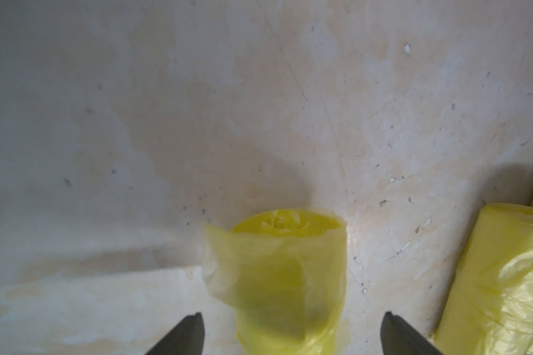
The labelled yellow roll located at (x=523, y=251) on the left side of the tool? No
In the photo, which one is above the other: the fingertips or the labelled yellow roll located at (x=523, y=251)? The labelled yellow roll located at (x=523, y=251)
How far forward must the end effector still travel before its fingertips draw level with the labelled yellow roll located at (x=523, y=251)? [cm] Around 3.9 cm
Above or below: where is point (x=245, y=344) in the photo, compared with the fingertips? Below
